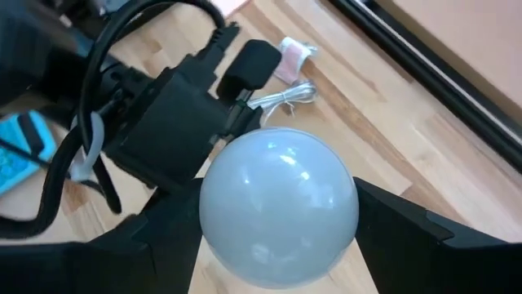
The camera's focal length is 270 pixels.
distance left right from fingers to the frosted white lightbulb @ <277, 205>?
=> Maybe 0.5 cm left.
